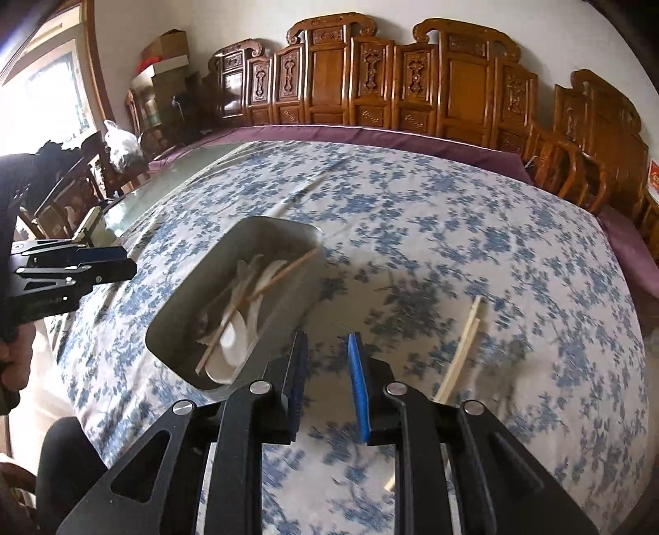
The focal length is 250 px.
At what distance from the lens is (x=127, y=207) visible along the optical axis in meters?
0.54

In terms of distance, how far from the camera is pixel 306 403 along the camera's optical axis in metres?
0.20

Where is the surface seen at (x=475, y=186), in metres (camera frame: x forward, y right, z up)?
(0.427, 0.298, 0.186)

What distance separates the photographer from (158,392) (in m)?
0.21

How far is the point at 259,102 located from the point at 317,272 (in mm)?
1502

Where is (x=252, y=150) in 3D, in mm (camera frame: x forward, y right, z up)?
(638, -217, 365)

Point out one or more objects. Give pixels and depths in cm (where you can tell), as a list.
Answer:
- grey metal tray [198, 313]: 26.3 cm
- bag [124, 144]

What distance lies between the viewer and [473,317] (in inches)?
9.46

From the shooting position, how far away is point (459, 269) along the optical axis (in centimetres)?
28.8

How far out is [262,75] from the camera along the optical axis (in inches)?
44.43

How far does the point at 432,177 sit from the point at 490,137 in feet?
2.56

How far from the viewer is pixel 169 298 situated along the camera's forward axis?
22.5 cm

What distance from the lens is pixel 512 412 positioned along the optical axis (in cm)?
16.6

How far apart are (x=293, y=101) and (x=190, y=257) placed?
1254mm

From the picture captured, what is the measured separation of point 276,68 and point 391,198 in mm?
1334

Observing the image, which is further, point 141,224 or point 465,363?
point 141,224

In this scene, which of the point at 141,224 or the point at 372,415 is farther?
the point at 141,224

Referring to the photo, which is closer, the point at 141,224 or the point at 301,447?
the point at 301,447
